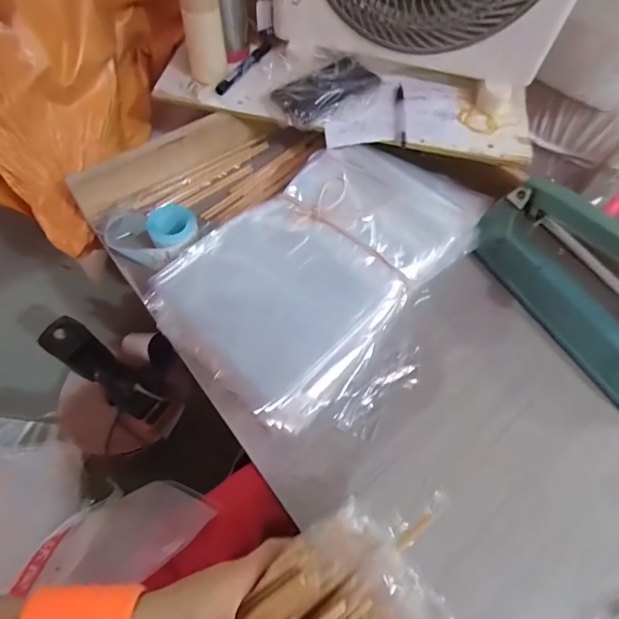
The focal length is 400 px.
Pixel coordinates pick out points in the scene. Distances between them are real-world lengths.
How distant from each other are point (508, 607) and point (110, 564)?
1.282ft

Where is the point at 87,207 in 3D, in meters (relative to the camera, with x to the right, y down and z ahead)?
(-0.298, -0.137, 0.541)

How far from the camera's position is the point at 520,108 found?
598 millimetres

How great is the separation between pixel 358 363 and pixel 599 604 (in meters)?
0.315

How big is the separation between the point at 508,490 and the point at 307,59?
635 mm

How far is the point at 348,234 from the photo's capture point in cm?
48.4

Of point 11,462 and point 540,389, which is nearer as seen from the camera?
point 540,389

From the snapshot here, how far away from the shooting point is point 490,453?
434 mm

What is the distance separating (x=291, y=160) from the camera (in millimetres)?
632

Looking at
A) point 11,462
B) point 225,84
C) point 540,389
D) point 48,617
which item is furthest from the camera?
point 11,462

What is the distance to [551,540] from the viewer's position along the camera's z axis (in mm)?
399

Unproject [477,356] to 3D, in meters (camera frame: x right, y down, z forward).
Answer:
(0.208, 0.058, 0.495)

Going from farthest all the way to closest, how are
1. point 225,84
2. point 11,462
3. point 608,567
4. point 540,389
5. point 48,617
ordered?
point 11,462, point 225,84, point 540,389, point 608,567, point 48,617

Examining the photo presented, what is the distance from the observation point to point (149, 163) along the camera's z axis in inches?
21.95

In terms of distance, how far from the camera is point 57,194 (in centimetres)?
56.3

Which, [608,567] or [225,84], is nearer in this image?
[608,567]

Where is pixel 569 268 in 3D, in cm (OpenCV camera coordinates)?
(31.1, -4.9, 47.6)

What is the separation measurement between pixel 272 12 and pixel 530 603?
0.800 m

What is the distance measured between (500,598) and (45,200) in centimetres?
70.9

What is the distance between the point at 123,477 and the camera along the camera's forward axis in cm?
81.9

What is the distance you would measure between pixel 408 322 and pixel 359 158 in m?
0.239

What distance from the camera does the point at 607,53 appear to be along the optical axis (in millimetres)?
676

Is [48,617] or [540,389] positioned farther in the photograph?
[540,389]
